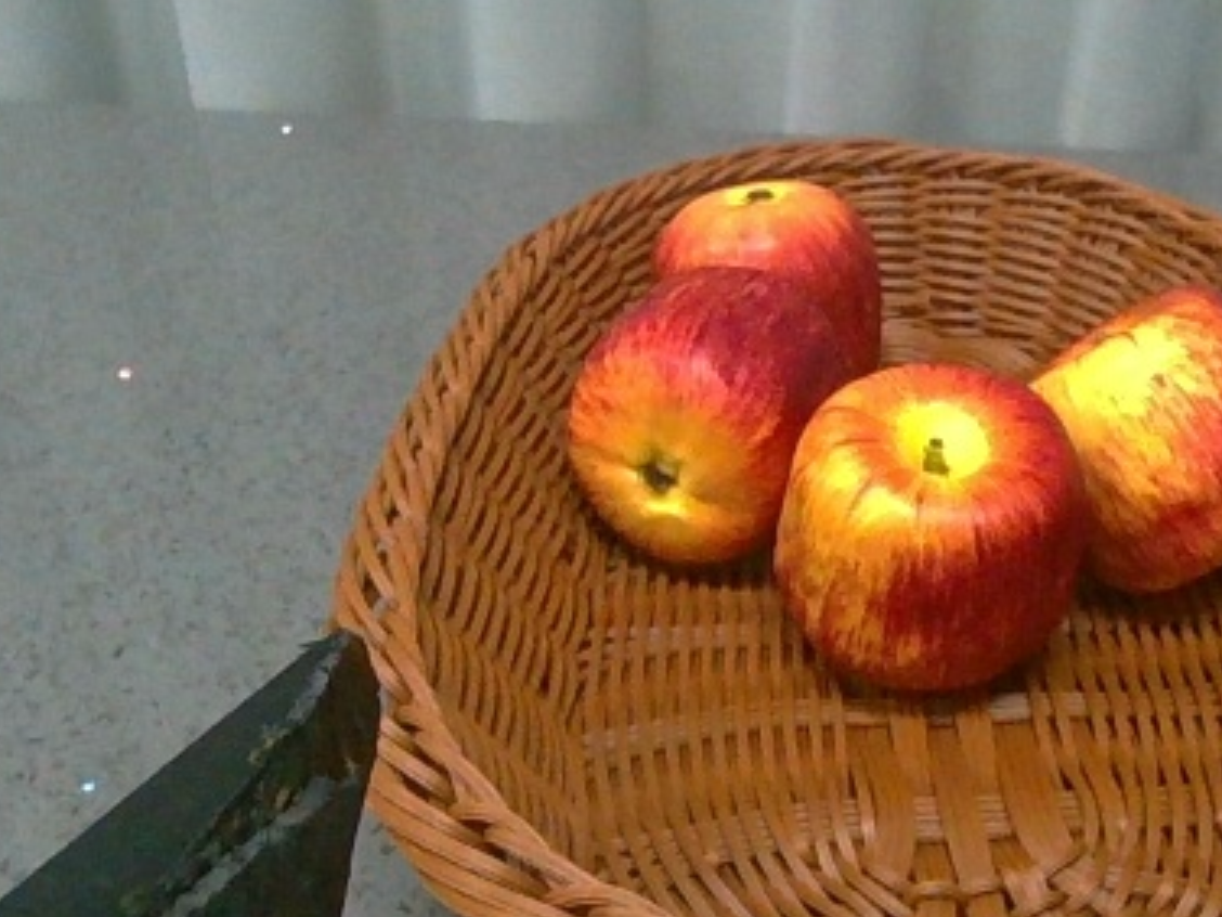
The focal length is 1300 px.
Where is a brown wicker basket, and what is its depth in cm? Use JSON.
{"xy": [1148, 889], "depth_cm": 25.0}
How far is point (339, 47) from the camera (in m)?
0.677
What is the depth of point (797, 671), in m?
0.301
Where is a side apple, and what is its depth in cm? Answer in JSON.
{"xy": [700, 385], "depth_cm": 30.0}
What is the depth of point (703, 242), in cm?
36.7
